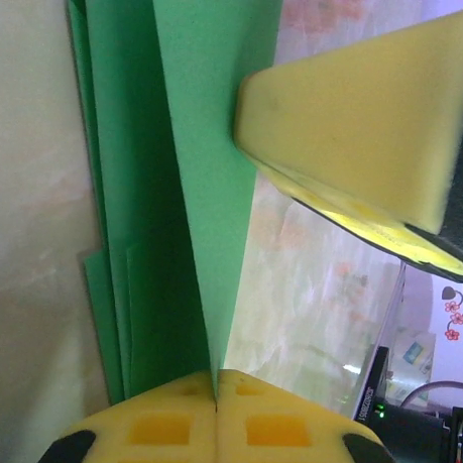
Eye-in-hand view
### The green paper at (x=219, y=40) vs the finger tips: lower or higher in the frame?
In the frame, the green paper at (x=219, y=40) appears higher than the finger tips.

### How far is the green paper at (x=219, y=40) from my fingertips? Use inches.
It's 2.8in.

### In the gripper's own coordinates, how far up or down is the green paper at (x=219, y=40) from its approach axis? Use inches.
It's 2.7in up.

